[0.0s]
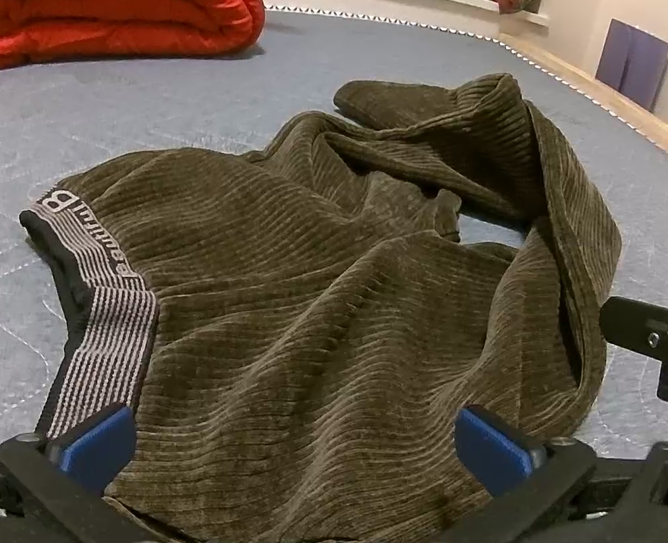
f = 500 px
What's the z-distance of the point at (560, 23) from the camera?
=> Looks like 1470mm.
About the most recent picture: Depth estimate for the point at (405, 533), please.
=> It's about 215mm away.
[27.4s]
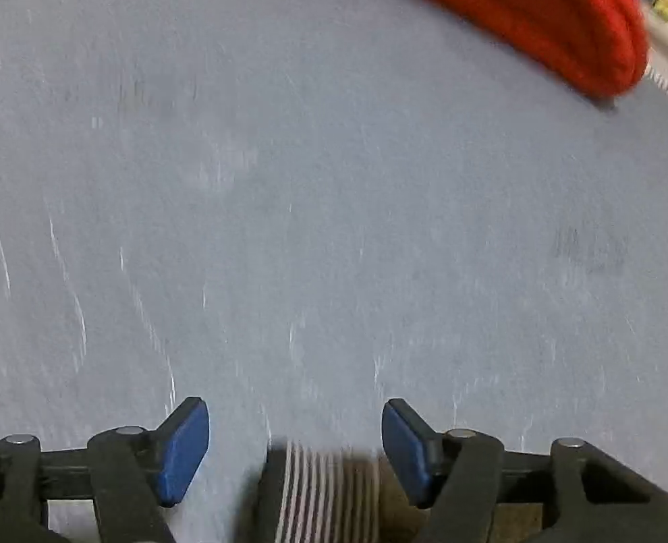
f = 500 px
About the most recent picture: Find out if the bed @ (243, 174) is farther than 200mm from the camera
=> Yes
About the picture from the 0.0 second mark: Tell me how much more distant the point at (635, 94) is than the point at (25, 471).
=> Roughly 1212mm.
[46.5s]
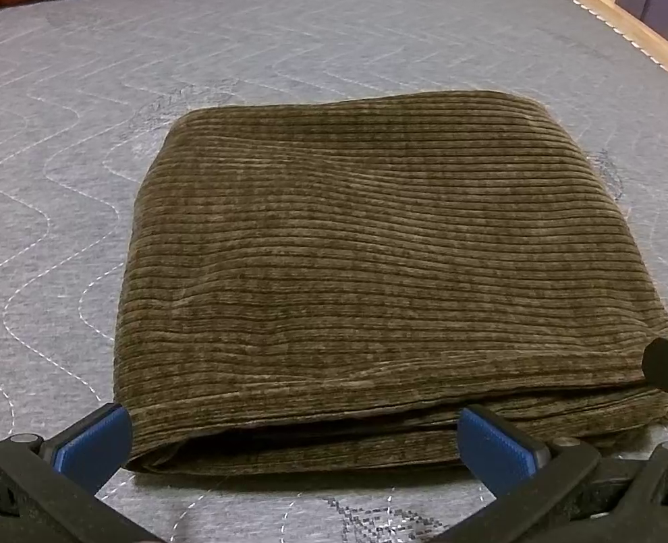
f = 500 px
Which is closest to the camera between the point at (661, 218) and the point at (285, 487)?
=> The point at (285, 487) is the nearer one.
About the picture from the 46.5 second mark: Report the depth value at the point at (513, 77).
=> 538mm from the camera.
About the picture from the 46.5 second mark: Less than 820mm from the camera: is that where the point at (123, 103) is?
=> Yes
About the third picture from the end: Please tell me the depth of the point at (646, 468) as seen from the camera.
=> 78mm from the camera.
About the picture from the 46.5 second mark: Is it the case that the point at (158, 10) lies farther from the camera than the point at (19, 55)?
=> Yes
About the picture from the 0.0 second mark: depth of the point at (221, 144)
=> 557mm, roughly.
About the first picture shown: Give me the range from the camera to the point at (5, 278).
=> Approximately 336mm.
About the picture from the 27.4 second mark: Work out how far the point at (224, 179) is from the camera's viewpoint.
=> I'd say 351mm.
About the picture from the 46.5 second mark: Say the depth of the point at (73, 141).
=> Roughly 354mm.
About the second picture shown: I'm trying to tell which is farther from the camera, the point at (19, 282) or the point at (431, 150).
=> The point at (431, 150) is deeper.
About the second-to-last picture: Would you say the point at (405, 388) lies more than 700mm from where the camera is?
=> No
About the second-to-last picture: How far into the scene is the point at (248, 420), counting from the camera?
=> About 247mm.
